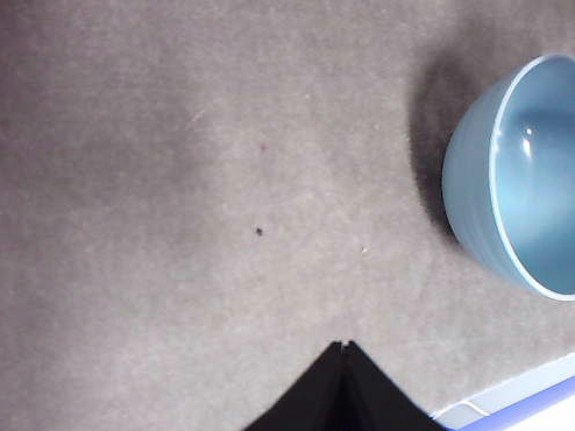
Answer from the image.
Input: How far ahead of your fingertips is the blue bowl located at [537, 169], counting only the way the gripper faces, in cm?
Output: 21.8 centimetres in the pointing direction.
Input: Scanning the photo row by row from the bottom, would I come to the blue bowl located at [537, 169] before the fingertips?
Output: No.
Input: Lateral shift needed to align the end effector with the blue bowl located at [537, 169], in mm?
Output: Looks like 118 millimetres to the right.
